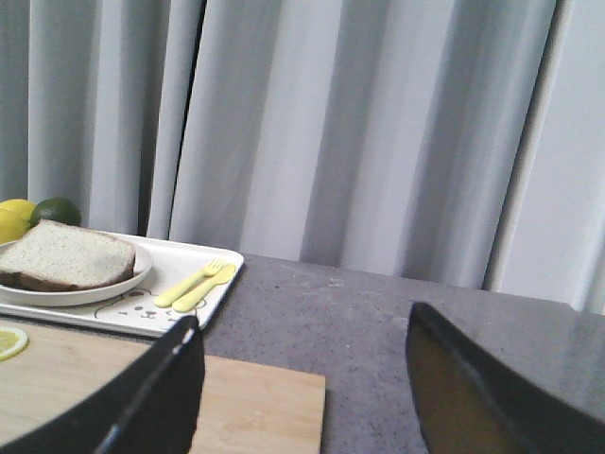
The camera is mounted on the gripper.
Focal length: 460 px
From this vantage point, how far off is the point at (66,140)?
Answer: Approx. 77.6 centimeters.
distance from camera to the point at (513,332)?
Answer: Approx. 61.4 centimeters.
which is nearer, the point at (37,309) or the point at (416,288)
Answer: The point at (37,309).
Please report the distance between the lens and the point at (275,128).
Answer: Approx. 74.3 centimeters.
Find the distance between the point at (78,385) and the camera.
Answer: Approx. 37.9 centimeters.
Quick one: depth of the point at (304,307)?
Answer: Approx. 60.4 centimeters.
